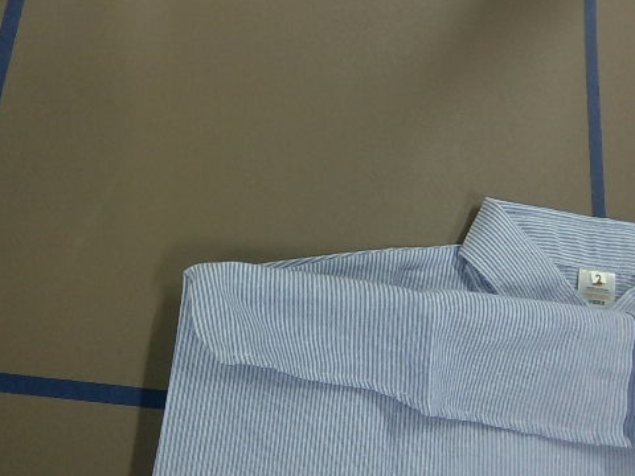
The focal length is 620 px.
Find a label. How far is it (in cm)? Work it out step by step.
Pixel: (597, 284)
Edges: (594, 304), (598, 271)
Span in the image = √((598 − 594)² + (304 − 271)²) = 33 px
True span ≈ 2.1 cm
Depth = focal length × true span / span in the image = 620 × 2.1 / 33 = 39.5 cm
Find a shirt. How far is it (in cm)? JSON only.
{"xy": [441, 381], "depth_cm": 35.2}
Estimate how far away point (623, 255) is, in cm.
40.3
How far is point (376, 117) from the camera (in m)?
0.400
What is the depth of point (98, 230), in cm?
35.3
